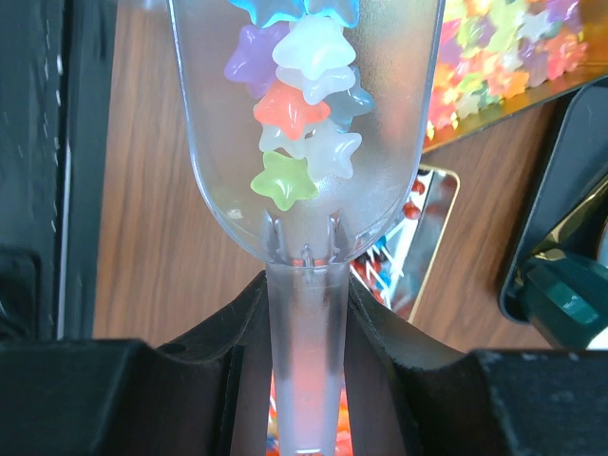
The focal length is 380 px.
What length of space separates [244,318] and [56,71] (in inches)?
11.00

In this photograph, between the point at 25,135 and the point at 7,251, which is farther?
the point at 7,251

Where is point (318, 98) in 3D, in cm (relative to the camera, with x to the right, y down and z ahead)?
(0.2, -3.2, 8.9)

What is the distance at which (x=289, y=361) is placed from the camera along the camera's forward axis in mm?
117

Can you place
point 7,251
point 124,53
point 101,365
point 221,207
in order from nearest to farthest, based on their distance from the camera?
point 101,365
point 221,207
point 124,53
point 7,251

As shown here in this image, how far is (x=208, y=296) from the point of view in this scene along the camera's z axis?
35.6 cm

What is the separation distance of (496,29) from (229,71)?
27.2 centimetres

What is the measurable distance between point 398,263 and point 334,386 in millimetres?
230

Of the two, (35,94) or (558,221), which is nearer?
(35,94)

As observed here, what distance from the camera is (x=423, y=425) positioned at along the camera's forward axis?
0.050 metres

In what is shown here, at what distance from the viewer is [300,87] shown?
88 mm

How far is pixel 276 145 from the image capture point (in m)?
0.094

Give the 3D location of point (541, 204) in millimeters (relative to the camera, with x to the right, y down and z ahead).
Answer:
(214, -27, 345)

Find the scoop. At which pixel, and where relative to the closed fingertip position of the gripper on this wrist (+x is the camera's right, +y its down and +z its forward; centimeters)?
(309, 356), offset (0.1, 2.1, -3.2)

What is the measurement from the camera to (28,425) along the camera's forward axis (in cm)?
2.9

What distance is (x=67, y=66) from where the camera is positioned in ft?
0.881

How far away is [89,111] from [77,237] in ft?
0.359

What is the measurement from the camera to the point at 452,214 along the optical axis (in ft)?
1.133
